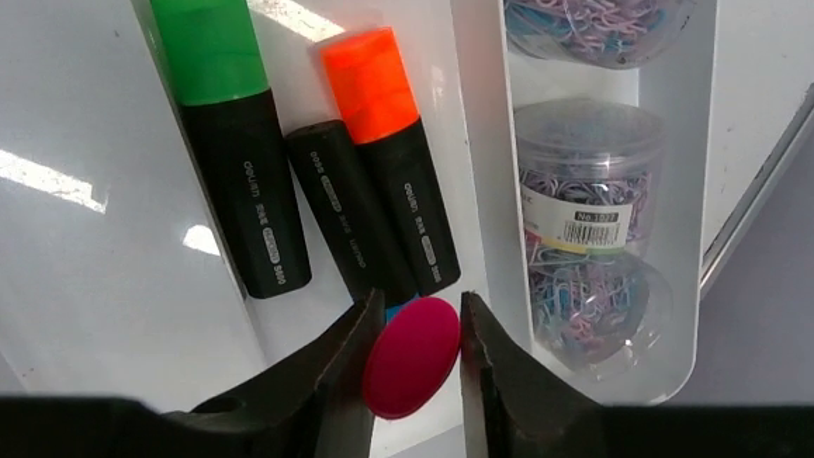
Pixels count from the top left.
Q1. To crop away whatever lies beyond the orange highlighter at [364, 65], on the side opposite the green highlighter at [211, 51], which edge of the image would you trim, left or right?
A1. right

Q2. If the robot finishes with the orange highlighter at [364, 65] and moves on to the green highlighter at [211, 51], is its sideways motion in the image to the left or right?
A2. left

